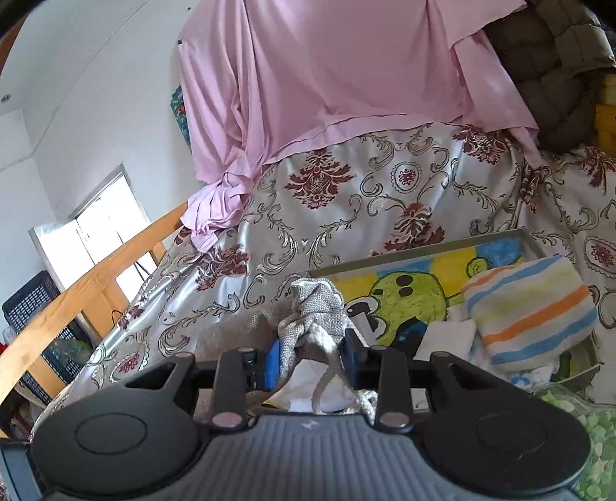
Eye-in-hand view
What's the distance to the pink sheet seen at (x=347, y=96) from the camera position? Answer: The distance from the camera to the pink sheet seen at (x=347, y=96) is 30 inches.
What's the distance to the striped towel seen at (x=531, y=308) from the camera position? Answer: The distance from the camera to the striped towel seen at (x=531, y=308) is 7 inches.
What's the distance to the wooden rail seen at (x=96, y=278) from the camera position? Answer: The distance from the camera to the wooden rail seen at (x=96, y=278) is 19 inches.
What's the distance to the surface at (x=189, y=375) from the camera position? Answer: The distance from the camera to the surface at (x=189, y=375) is 3 inches.
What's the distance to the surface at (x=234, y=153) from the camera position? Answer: The distance from the camera to the surface at (x=234, y=153) is 36 inches.
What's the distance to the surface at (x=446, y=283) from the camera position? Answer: The distance from the camera to the surface at (x=446, y=283) is 14 inches.
